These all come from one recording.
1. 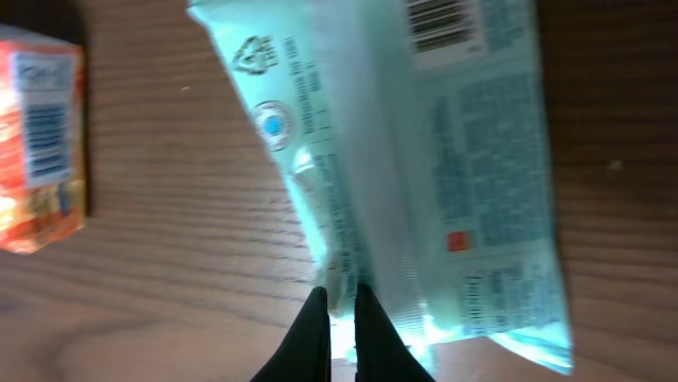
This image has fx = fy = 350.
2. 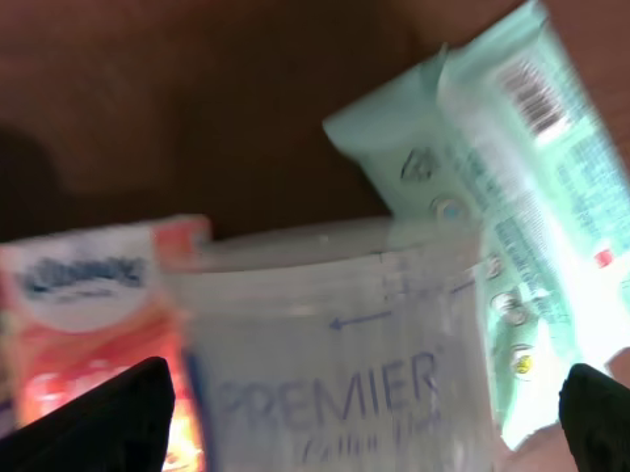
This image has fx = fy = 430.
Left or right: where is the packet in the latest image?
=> left
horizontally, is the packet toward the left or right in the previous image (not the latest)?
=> left
